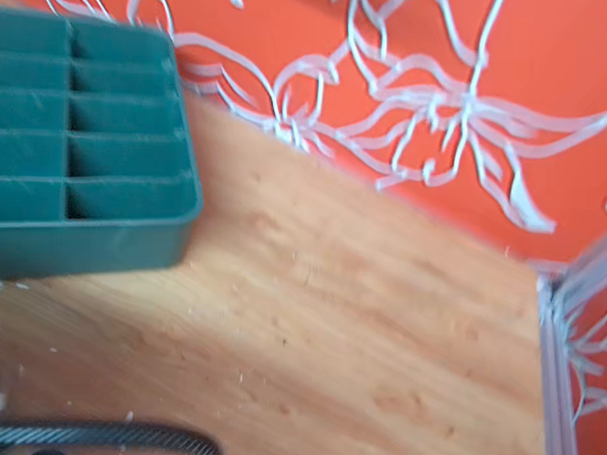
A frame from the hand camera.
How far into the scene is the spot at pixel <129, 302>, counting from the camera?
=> 0.416m
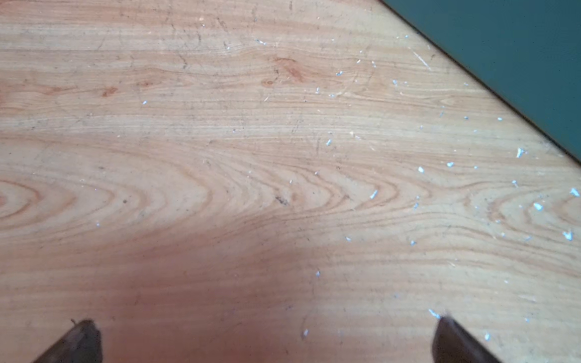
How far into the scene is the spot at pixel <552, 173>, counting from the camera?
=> 0.211m
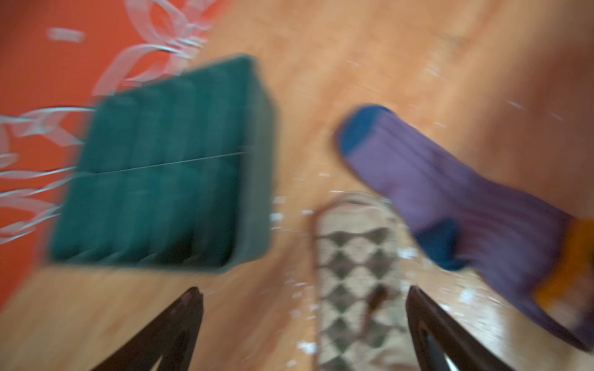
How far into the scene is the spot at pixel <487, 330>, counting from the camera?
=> 0.184m
